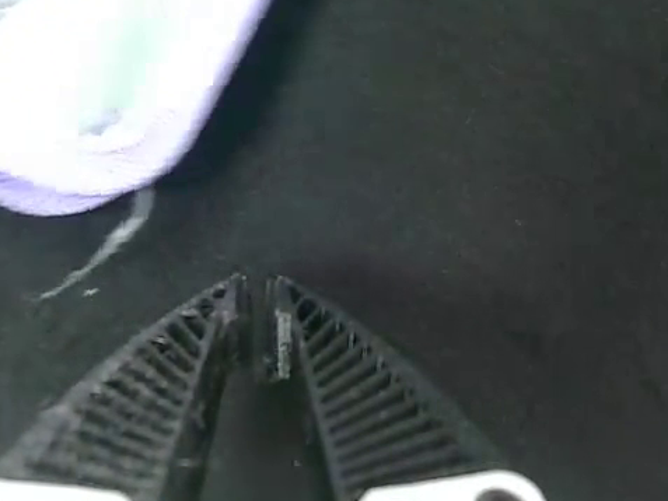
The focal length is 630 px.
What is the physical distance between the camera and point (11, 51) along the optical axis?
0.137 m

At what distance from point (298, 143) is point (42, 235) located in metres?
0.062

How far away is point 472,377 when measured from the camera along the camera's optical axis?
0.504 feet

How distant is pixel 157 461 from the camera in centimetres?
8.7

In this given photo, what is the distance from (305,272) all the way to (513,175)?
0.189ft

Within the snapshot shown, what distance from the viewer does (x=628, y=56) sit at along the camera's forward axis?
167 mm

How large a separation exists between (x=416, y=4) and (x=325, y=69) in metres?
0.029

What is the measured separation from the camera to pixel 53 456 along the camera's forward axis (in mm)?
86

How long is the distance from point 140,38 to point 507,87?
0.091 m

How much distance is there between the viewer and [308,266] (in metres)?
0.149

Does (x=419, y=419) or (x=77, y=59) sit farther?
(x=77, y=59)

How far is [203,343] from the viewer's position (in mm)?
111

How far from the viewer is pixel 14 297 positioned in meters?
0.137

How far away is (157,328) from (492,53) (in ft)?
0.353

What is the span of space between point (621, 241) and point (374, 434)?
10.0 cm

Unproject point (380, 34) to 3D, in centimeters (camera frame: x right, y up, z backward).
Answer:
(1.2, 5.4, -15.6)

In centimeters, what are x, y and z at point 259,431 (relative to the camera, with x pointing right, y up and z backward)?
(-1.6, -4.0, -14.2)

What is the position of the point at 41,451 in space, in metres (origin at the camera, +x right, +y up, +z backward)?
(-0.040, -0.027, -0.087)

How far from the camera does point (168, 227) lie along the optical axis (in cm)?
14.3

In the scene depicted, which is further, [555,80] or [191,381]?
[555,80]

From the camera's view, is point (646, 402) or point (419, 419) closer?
point (419, 419)
